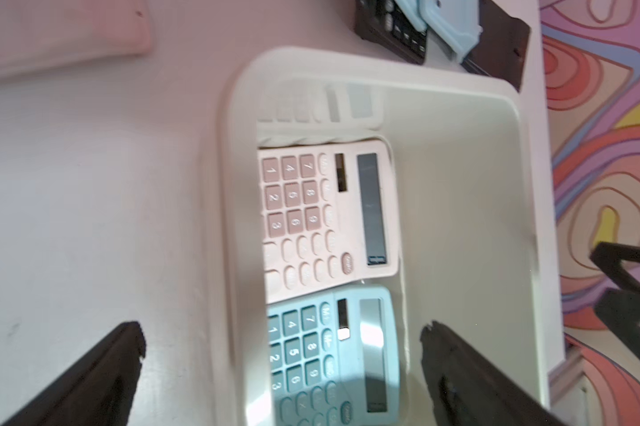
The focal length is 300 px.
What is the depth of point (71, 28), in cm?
17.6
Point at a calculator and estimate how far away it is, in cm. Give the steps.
Location: (330, 222)
Edge pixels: (323, 145), (335, 285)
Apparent size = √((335 − 323)² + (285 − 145)²) = 141 px
Actual size ≈ 11.3 cm
Distance from the camera = focal length × actual size / apparent size = 300 × 11.3 / 141 = 24.0 cm
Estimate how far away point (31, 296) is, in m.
0.186
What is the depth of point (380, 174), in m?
0.280
